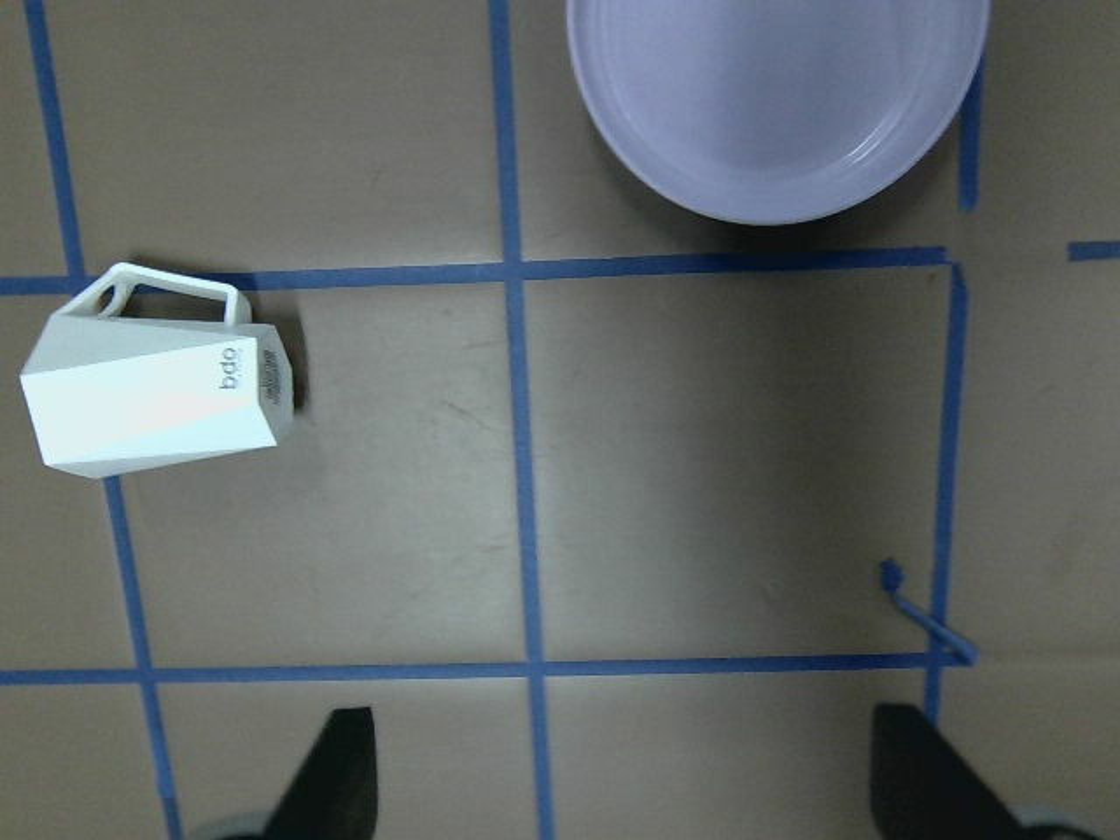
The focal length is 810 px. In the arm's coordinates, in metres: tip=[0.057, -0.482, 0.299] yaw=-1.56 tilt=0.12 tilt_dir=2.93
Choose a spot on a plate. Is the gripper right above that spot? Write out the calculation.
Plate: at (763, 112)
Spot straight below the gripper: (601, 403)
Offset right in the image ≈ 0.084 m
Offset up in the image ≈ 0.153 m
Image right, in the arm's axes = (cos(yaw), sin(yaw)) = (cos(-1.56), sin(-1.56)) = (0.011, -1.000)
Image up, in the arm's axes = (-sin(yaw), cos(yaw)) = (1.000, 0.011)
Move = offset right · image right + offset up · image up = 0.084 · (0.011, -1.000) + 0.153 · (1.000, 0.011) = (0.154, -0.082) m
Target = tip + move = (0.057, -0.482) + (0.154, -0.082) = (0.211, -0.564) m
Length of the move = √(0.154² + (-0.082)²) = 0.174 m
Lined up (within 0.02 m)? 0.174 ≥ 0.02, so no
